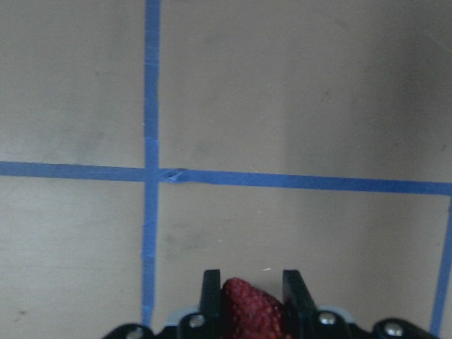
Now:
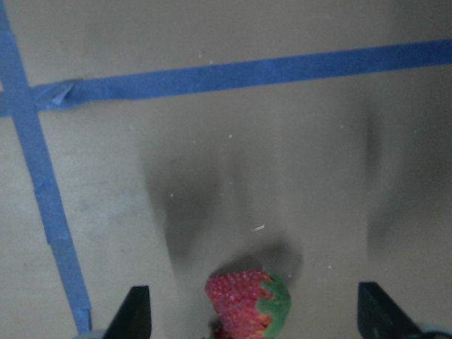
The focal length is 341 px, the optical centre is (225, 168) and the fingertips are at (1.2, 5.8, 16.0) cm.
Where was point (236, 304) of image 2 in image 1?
[260, 310]
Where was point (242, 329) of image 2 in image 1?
[264, 332]
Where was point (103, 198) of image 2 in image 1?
[181, 236]
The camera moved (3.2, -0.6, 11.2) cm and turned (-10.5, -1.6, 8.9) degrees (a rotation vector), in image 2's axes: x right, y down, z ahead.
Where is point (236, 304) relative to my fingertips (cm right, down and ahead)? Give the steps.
In image 1: (260, 310)
Lens distortion: small
Corrected for the turn = (260, 310) rotated by (10.5, 1.6, -8.9) degrees = (283, 234)
Parallax in y = 234 - 304 = -70 px
Pixels from centre = 234 - 168 = 66 px
Depth = (focal length * move down - pixels from centre * move ahead) / parallax = (341 * (-0.6) - 66 * 11.2) / (-70) = (-204.6 - 739.2) / (-70) = -943.8 / (-70) = 13.5 cm
Right of the camera = (x - centre x) * depth / focal length = (236 - 225) * 13.5 / 341 = 0.4 cm
Down from the camera = (y - centre y) * depth / focal length = (304 - 168) * 13.5 / 341 = 5.4 cm
From the fingertips = (right, down, depth) - fingertips = (0.4, 5.4, 13.5) - (1.2, 5.8, 16.0) = (-0.8, -0.4, -2.5) cm
If I closed now, would that point be between the fingertips? yes
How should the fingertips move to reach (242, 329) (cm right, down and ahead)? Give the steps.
In image 1: (264, 332)
Lens distortion: small
Corrected for the turn = (264, 332) rotated by (10.5, 1.6, -8.9) degrees = (290, 253)
Parallax in y = 253 - 329 = -76 px
Pixels from centre = 253 - 168 = 85 px
Depth = (focal length * move down - pixels from centre * move ahead) / parallax = (341 * (-0.6) - 85 * 11.2) / (-76) = (-204.6 - 952) / (-76) = -1156.6 / (-76) = 15.2 cm
Right of the camera = (x - centre x) * depth / focal length = (242 - 225) * 15.2 / 341 = 0.8 cm
Down from the camera = (y - centre y) * depth / focal length = (329 - 168) * 15.2 / 341 = 7.2 cm
From the fingertips = (right, down, depth) - fingertips = (0.8, 7.2, 15.2) - (1.2, 5.8, 16.0) = (-0.4, 1.4, -0.8) cm
If I closed now, would that point be between the fingertips? maybe
